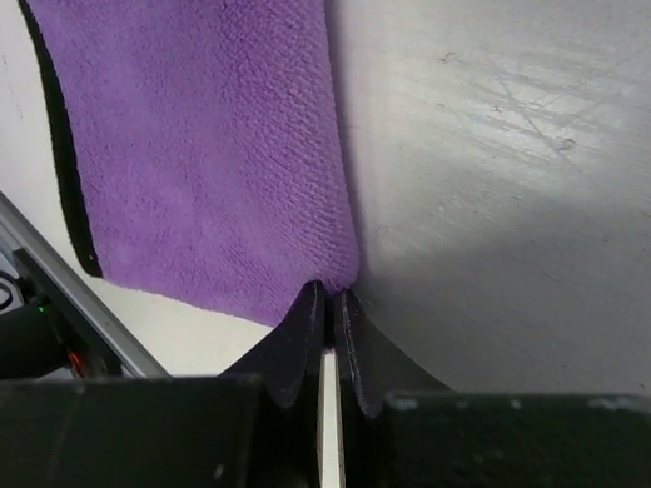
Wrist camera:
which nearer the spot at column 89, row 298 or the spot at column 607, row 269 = spot at column 607, row 269
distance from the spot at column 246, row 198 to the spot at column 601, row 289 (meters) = 0.10
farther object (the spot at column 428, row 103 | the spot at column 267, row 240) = spot at column 267, row 240
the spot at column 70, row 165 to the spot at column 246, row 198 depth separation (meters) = 0.06
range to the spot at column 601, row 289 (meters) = 0.10
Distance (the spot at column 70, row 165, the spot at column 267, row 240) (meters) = 0.11
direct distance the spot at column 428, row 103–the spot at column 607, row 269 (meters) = 0.05
